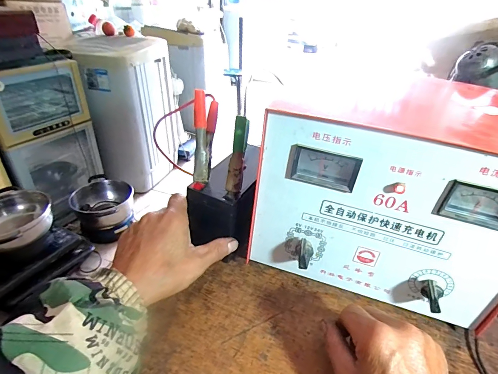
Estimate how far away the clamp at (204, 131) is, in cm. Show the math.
Endpoints: (203, 90), (197, 183)
Real size: about 11.2 cm
Size in pixels = sqrt((203 - 197)^2 + (183 - 90)^2) = 93 px
Focal length: about 310 px
Distance = focal length * real size / size in pixels = 310 * 11.2 / 93 = 37.3 cm
